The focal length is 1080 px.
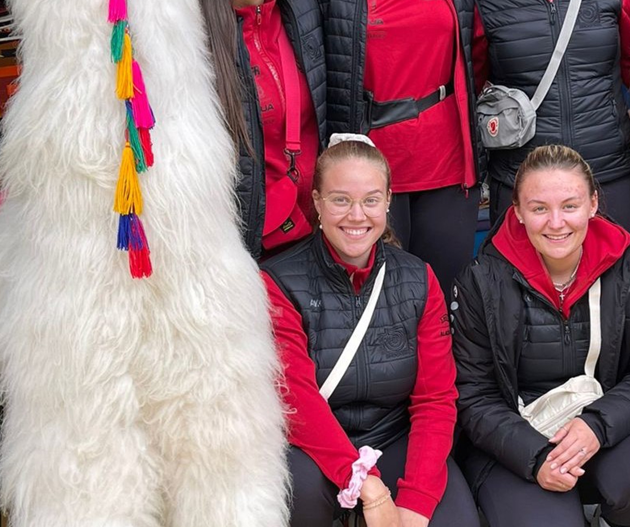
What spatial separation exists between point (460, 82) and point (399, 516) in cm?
114

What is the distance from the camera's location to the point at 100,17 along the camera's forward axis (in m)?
1.95

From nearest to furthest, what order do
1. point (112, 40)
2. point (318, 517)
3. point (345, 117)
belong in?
point (112, 40) → point (318, 517) → point (345, 117)

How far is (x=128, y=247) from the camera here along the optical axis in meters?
1.95

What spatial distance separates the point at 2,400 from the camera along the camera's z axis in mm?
2205

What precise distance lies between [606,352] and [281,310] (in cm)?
78

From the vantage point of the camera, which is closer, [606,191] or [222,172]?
[222,172]

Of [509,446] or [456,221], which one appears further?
[456,221]

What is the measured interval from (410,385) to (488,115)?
745 mm

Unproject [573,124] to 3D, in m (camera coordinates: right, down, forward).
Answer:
(0.67, -0.36, 2.75)

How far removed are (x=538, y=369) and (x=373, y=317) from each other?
1.40 feet

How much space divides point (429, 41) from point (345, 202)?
2.04ft

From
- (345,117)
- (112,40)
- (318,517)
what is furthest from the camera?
(345,117)

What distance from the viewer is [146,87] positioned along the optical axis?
1982 mm

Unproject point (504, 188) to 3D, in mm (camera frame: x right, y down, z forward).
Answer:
(511, -204, 2886)

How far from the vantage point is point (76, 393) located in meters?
1.98

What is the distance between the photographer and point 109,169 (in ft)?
6.43

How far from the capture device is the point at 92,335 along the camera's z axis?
1.97m

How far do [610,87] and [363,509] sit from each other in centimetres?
127

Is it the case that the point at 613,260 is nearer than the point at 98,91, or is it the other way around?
the point at 98,91

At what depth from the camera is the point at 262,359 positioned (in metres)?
2.12

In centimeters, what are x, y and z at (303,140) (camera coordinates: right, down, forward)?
(-3, -30, 266)

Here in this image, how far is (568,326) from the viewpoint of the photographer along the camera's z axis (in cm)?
252
